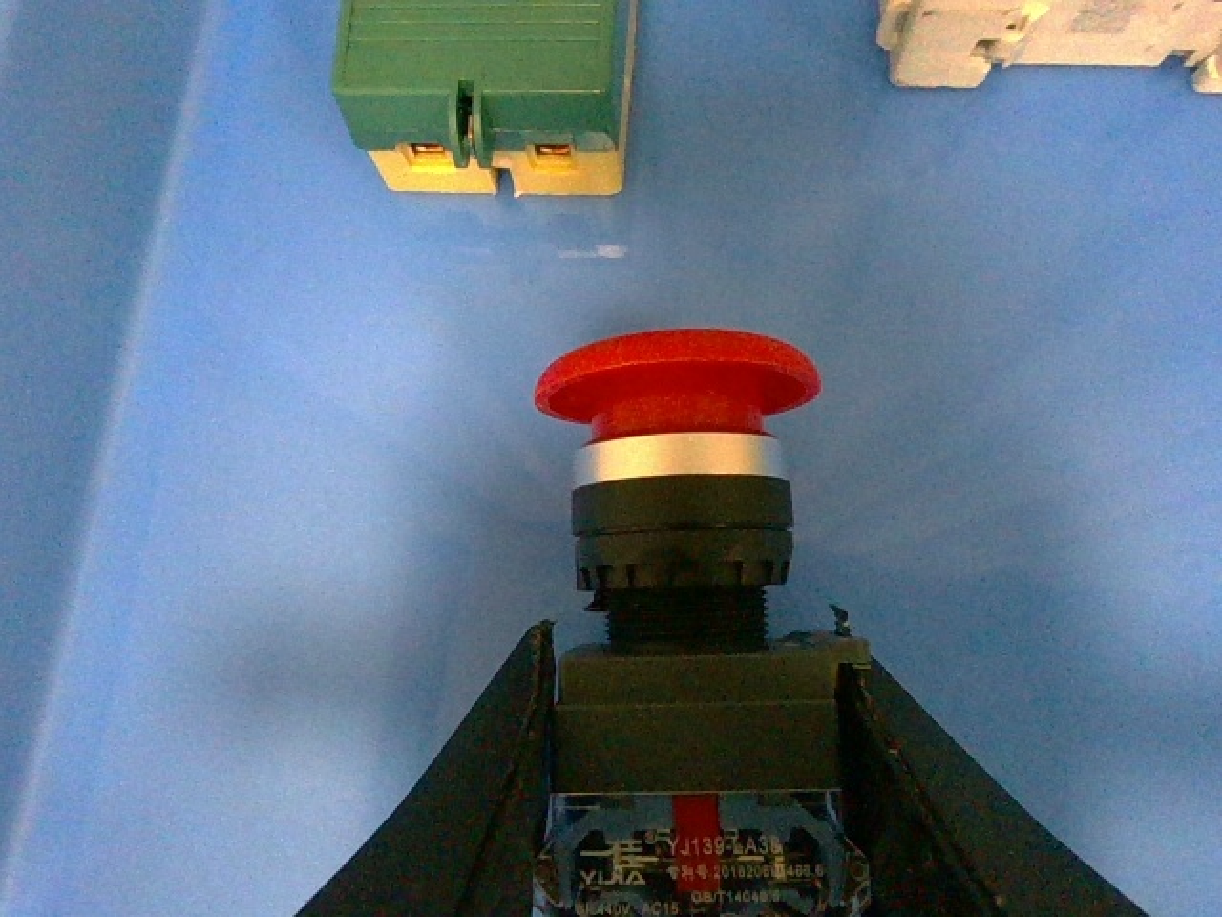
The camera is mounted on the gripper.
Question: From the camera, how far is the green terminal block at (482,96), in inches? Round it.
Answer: About 4 in

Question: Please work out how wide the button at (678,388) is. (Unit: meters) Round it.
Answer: About 0.01 m

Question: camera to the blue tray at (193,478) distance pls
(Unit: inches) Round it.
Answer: About 5 in

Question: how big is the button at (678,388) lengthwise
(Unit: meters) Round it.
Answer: About 0.03 m

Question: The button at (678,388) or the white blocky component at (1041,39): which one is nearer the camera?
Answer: The button

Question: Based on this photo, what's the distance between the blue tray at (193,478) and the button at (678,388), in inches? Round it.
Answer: About 3 in

